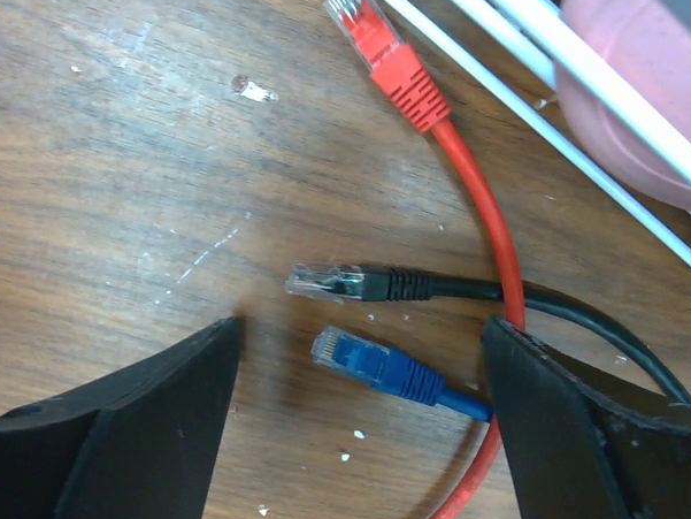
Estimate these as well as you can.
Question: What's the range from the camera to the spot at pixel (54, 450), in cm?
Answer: about 6.2 cm

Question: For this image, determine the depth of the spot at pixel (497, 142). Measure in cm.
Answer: about 14.1 cm

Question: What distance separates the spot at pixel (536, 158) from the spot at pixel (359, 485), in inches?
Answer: about 5.1 in

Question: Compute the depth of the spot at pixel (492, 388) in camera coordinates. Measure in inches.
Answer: about 5.3 in

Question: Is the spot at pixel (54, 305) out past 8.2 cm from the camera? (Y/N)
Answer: Y

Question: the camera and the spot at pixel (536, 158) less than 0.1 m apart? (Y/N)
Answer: N

